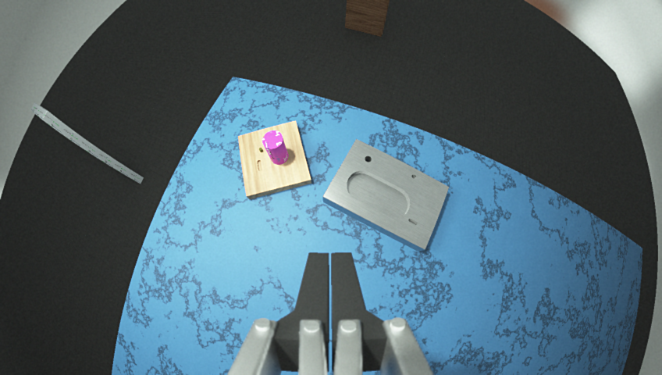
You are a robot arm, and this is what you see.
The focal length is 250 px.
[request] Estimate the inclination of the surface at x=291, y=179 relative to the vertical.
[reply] 89 degrees.
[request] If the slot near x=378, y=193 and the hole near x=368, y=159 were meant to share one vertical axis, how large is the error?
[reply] 5.8 cm.
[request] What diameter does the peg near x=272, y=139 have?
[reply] 3.0 cm.
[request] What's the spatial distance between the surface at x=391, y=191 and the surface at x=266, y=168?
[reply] 20.1 cm.
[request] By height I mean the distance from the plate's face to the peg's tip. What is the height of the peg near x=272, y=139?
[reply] 5.6 cm.
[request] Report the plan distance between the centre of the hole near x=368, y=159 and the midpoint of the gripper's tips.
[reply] 17.4 cm.
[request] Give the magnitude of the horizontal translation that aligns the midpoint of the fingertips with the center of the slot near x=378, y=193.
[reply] 13.0 cm.
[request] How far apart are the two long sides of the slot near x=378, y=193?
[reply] 4.9 cm.
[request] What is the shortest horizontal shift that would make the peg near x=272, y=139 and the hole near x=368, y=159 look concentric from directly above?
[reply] 14.2 cm.
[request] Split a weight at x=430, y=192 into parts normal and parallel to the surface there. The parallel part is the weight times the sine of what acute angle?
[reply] 0 degrees.
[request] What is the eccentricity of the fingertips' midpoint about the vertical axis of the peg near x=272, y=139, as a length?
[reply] 19.3 cm.
